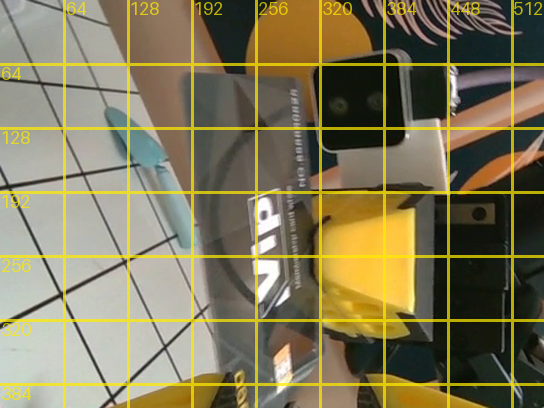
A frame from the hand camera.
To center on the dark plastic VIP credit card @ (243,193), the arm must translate left.
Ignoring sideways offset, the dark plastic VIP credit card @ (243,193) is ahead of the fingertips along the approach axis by 3.1 cm.
